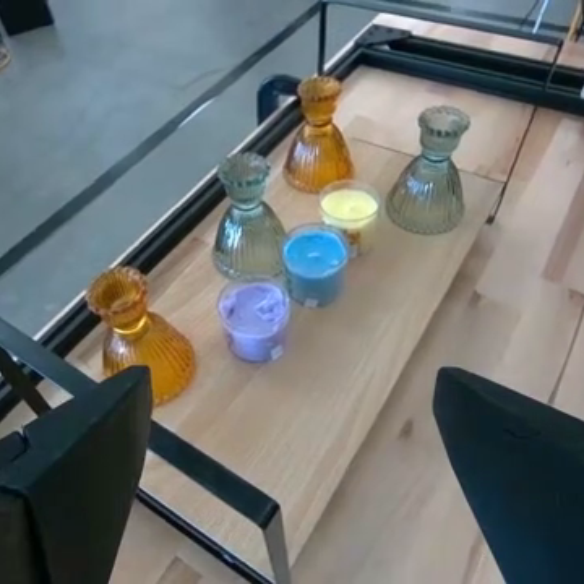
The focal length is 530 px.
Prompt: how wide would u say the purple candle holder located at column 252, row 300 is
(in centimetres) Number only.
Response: 4.7

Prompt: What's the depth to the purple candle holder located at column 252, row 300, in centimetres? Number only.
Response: 38.0

